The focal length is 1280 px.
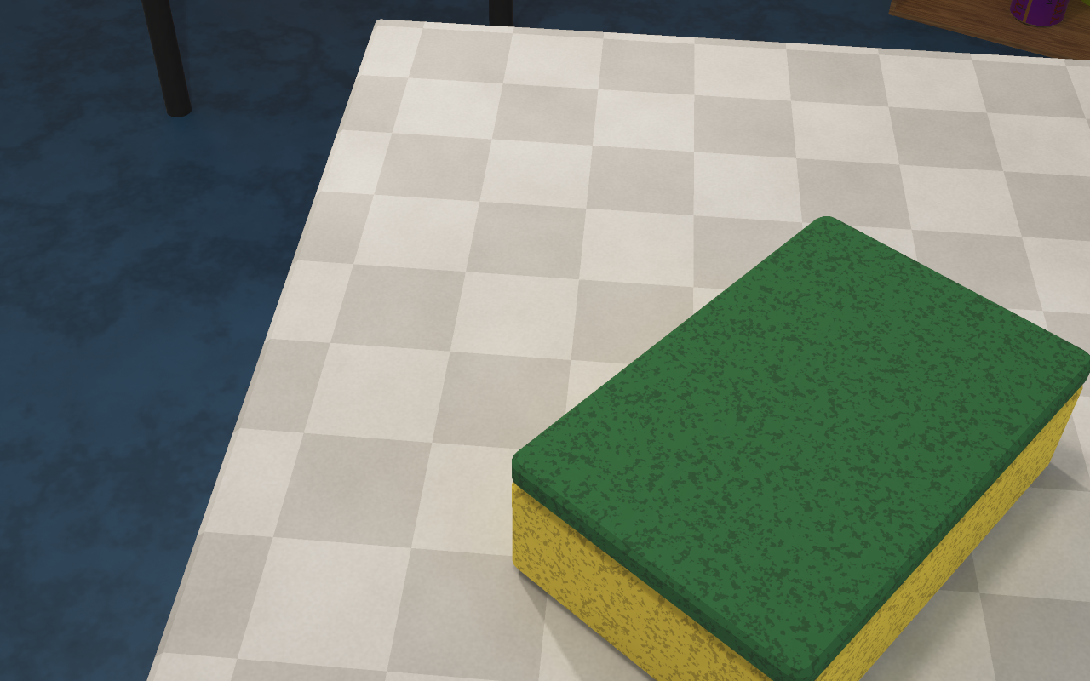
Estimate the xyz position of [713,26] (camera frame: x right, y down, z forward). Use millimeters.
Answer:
(211, -394, 1606)

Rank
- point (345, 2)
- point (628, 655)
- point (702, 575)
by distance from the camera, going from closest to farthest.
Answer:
point (702, 575)
point (628, 655)
point (345, 2)

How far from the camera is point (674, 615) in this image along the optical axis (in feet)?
0.723

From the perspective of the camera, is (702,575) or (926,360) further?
(926,360)

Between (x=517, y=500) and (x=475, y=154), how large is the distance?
0.144 meters

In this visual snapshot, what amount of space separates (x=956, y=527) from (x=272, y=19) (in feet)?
4.910

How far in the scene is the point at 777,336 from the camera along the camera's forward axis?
0.259 m

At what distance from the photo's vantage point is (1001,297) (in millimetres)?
317

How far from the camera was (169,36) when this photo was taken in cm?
138.1

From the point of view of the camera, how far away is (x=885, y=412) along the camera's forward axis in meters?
0.244

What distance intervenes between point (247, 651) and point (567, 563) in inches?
2.49

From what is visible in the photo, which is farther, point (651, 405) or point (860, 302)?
point (860, 302)

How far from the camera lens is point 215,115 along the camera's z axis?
1453 millimetres

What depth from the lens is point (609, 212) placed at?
33.9 cm

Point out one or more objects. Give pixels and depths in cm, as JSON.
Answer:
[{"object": "sponge", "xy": [793, 465], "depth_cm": 23.5}]

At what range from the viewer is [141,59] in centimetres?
153.4

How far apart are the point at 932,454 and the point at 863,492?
17 millimetres

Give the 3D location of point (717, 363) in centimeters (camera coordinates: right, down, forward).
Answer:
(3.4, 0.4, 25.3)
